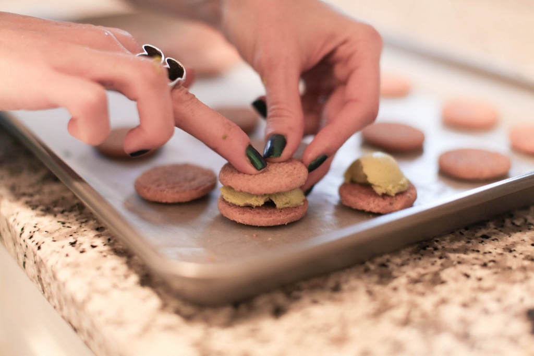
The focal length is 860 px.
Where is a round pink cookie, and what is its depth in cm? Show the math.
Pixel: (266, 178)
Edge pixels: (220, 180), (306, 175)
Size in pixels = sqrt((306 - 220)^2 + (180 - 175)^2) = 86 px
Actual size ≈ 4.9 cm
Depth = focal length * actual size / size in pixels = 860 * 4.9 / 86 = 49.0 cm
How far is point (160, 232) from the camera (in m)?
0.487
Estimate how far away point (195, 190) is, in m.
0.527
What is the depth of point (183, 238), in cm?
47.4
